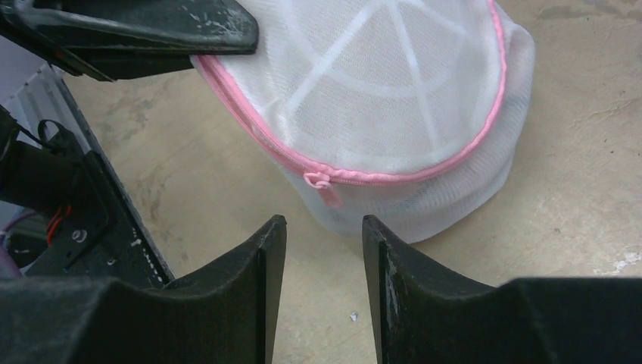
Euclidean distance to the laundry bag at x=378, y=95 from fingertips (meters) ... 0.061
